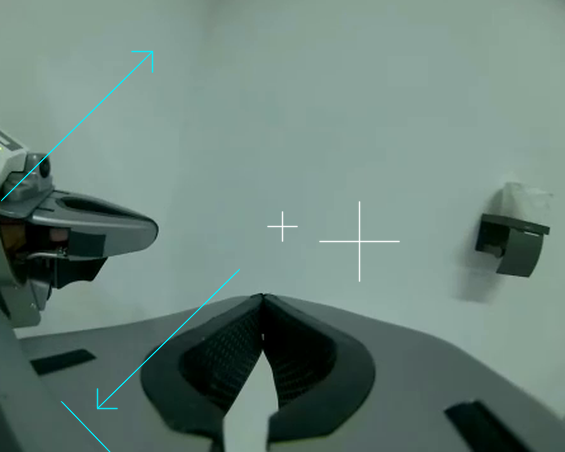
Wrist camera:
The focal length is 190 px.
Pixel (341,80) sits 454 mm from the camera.
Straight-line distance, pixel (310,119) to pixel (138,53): 620 mm.
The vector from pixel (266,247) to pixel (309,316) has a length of 512 mm.
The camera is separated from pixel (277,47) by 493 mm.
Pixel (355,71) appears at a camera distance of 435 mm.
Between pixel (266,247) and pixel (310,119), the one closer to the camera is pixel (310,119).
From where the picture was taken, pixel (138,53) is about 379 mm away.
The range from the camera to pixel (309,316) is 89 mm.
